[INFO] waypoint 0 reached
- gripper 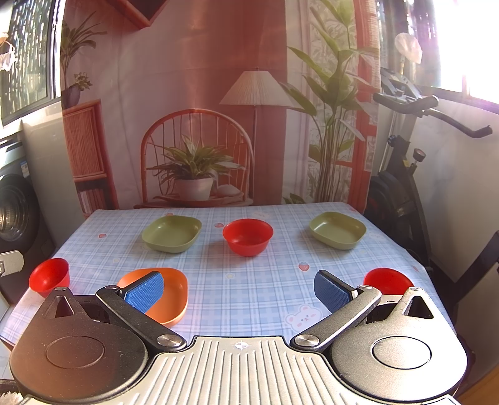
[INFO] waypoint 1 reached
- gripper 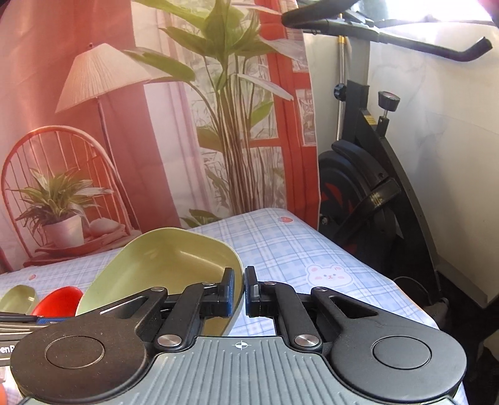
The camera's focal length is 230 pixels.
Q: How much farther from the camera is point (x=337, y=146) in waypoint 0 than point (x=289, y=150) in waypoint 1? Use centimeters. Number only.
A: 24.4
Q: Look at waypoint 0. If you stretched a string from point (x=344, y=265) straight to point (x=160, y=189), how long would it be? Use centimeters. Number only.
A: 68.0
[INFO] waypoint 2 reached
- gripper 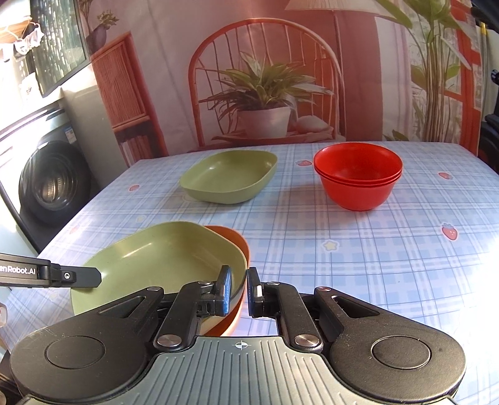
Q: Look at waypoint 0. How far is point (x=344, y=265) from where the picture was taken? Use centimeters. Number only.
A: 49.3
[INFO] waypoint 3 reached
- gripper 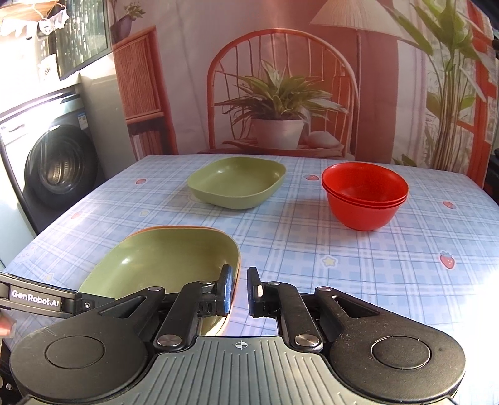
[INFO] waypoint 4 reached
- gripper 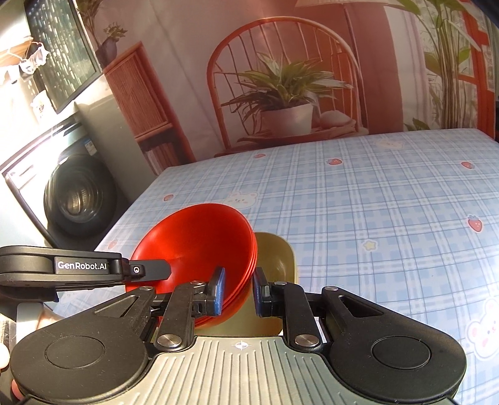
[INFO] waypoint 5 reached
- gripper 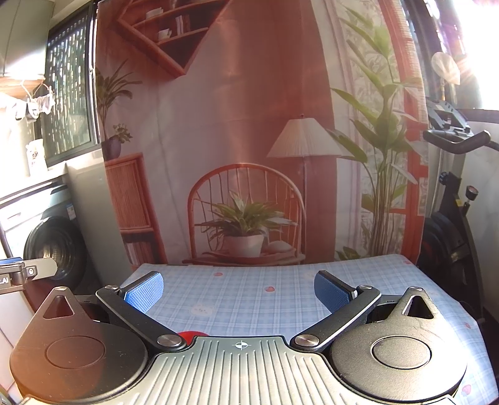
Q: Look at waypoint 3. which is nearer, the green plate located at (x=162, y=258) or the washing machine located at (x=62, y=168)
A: green plate
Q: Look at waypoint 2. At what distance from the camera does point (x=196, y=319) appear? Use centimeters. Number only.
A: 7.0
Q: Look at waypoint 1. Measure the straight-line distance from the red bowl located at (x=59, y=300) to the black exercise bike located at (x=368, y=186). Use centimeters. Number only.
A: 70.0
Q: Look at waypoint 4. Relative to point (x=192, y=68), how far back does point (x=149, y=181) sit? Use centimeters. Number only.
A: 81.8
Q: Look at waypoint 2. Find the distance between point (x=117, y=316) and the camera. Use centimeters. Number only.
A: 6.8
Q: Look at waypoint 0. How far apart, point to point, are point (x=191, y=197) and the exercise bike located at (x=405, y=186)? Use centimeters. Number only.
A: 85.8
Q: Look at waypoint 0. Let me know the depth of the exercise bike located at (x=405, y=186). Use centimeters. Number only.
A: 76.2
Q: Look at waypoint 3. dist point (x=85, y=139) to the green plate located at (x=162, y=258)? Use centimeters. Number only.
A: 135.6
